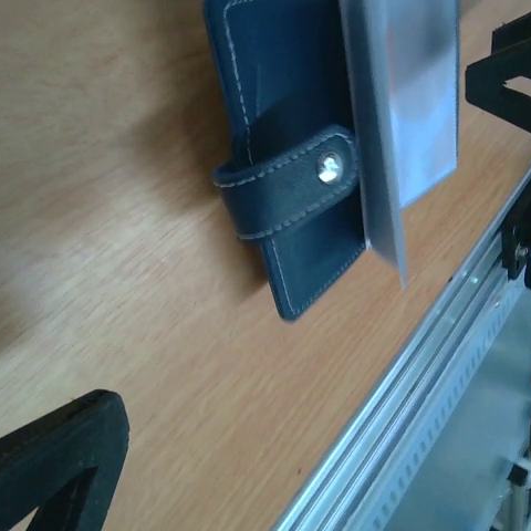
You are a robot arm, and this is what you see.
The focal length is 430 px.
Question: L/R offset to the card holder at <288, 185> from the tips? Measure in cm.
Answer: 1.1 centimeters left.

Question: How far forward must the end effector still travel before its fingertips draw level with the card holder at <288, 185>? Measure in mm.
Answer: About 41 millimeters.

